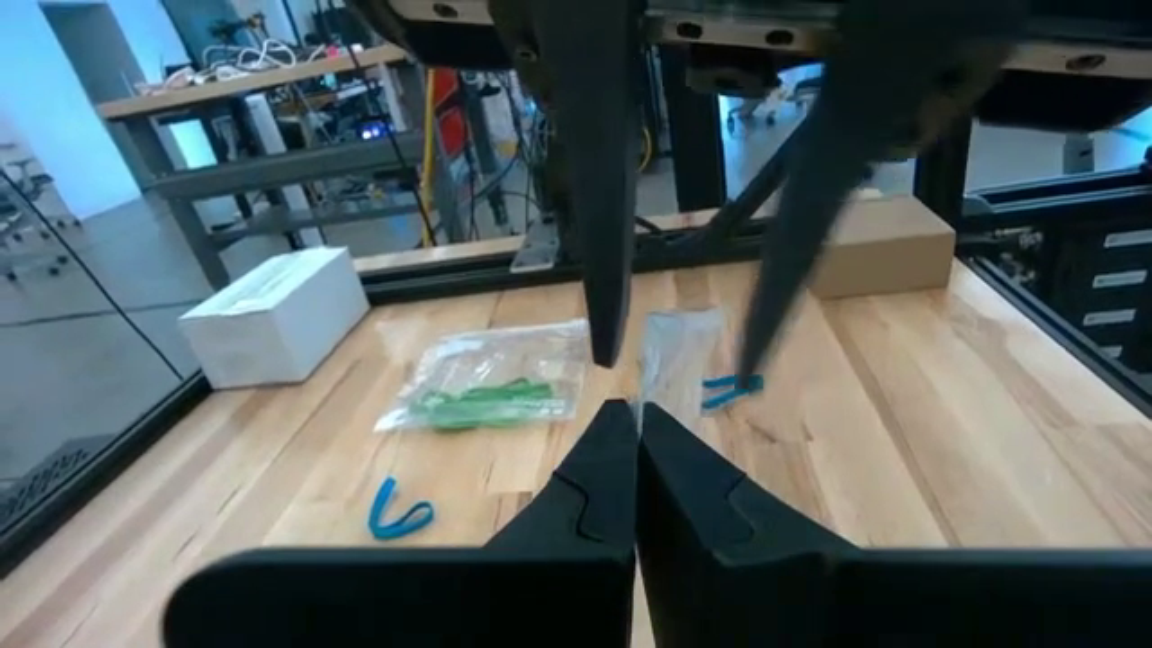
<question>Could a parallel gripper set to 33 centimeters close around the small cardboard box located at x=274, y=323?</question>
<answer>Yes</answer>
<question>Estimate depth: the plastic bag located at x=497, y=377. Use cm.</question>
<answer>49.9</answer>
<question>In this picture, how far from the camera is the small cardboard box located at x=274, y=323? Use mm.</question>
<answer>529</answer>
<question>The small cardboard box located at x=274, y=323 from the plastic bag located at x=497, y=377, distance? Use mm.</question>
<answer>216</answer>
